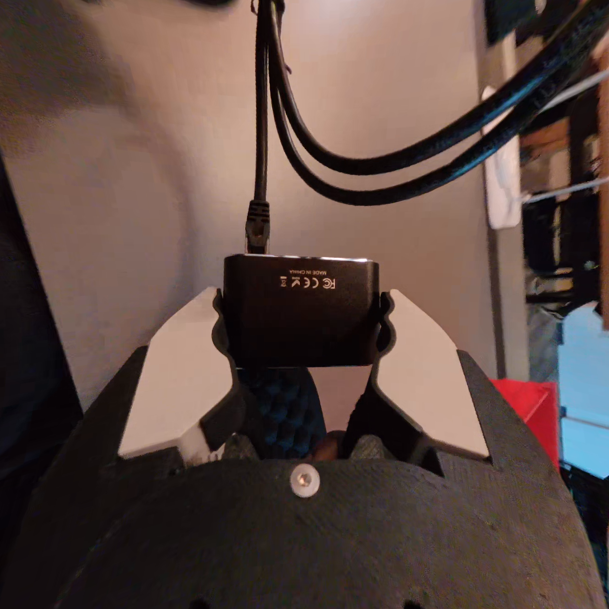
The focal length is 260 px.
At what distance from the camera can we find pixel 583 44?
0.06 m

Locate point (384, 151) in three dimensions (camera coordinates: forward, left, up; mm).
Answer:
(280, -88, 168)

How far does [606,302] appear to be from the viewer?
120.8 cm

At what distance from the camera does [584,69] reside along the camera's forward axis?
3.936 feet

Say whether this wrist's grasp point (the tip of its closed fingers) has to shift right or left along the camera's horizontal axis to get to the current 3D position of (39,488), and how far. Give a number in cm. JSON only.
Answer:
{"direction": "left", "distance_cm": 5.3}

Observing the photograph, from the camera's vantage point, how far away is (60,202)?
0.13 m

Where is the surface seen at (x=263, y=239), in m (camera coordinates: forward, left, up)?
(0.125, 0.020, 0.032)

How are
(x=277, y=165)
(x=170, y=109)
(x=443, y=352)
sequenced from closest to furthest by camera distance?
(x=443, y=352) < (x=170, y=109) < (x=277, y=165)

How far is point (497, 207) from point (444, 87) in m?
0.23

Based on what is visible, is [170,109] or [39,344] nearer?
[39,344]

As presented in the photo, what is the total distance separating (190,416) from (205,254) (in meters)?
0.13

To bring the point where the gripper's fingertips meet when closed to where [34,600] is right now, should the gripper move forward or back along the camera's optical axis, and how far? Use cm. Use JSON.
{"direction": "back", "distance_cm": 10.5}

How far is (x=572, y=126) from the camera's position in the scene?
1.25 meters

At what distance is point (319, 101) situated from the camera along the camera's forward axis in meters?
0.23

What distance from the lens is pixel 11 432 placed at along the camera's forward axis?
0.14 m

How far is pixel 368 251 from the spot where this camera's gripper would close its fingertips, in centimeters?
15.0

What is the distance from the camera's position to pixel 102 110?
14.0cm

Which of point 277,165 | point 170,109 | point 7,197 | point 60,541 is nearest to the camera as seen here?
point 60,541

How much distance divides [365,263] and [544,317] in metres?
4.35

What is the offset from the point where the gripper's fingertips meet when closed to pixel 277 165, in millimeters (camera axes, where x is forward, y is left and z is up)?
(59, 21, 102)

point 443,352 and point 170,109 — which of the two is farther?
point 170,109

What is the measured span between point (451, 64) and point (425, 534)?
1.732 feet

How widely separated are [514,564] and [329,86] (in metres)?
0.31

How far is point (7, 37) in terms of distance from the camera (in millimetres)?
119

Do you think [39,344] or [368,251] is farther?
[368,251]

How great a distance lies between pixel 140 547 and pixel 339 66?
334 millimetres

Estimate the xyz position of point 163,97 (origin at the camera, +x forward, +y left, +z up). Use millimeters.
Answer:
(156, 86, 126)
